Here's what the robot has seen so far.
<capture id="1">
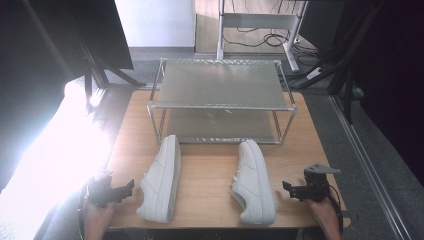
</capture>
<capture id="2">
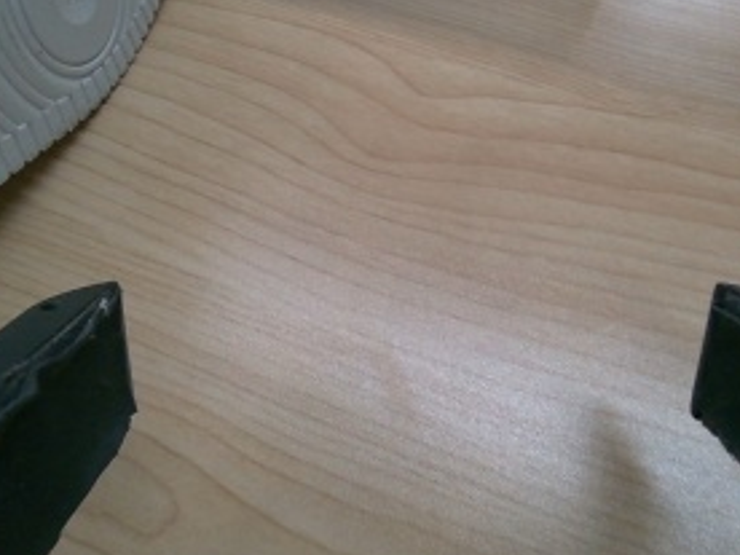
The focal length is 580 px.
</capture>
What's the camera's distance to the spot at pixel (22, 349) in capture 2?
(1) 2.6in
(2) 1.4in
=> 1
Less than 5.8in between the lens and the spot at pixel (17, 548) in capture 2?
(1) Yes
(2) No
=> 1
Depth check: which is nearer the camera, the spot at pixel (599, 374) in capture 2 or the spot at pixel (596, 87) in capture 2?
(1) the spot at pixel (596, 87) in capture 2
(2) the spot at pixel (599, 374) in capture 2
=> 2
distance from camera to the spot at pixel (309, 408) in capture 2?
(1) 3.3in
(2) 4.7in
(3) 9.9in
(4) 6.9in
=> 2
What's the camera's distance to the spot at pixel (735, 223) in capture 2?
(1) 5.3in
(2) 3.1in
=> 1
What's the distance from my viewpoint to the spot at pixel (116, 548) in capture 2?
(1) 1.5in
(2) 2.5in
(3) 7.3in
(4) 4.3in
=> 4
